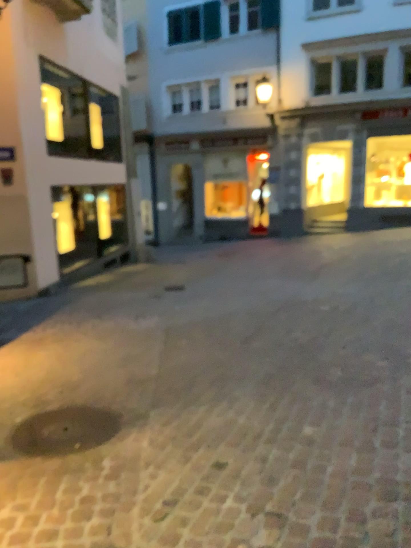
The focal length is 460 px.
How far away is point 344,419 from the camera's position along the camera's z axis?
9.03 ft

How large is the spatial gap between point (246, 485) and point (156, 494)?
44 centimetres

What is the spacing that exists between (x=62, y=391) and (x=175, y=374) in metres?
0.92

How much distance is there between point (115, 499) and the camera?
2236 mm

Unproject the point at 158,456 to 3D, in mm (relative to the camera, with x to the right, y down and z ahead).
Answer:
(-260, 1057, 2604)

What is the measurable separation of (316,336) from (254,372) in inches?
39.7

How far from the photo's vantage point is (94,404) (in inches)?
134

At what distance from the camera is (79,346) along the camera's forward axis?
481 cm

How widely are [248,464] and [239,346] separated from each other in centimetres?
207

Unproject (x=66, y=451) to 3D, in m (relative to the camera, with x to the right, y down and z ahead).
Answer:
(-0.82, 1.08, 2.73)

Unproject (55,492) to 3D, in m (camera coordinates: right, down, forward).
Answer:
(-0.74, 1.12, 2.31)

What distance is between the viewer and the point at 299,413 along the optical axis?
2.92 meters

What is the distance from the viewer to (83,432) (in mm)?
2963

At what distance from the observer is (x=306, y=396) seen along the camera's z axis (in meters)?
3.16

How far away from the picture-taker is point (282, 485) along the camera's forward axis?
2174 millimetres

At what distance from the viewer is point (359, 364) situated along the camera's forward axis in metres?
3.60
